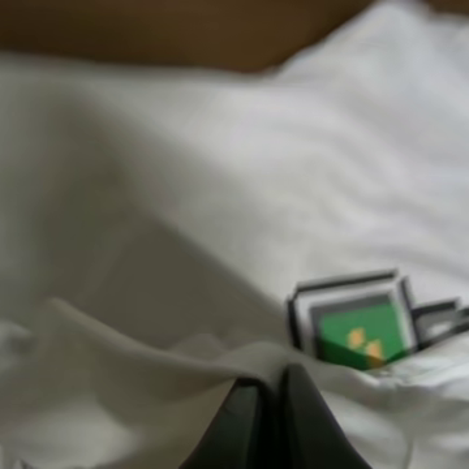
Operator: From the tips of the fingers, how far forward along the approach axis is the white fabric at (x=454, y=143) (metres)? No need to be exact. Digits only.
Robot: 0.22
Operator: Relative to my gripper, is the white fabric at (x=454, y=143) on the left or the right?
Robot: right
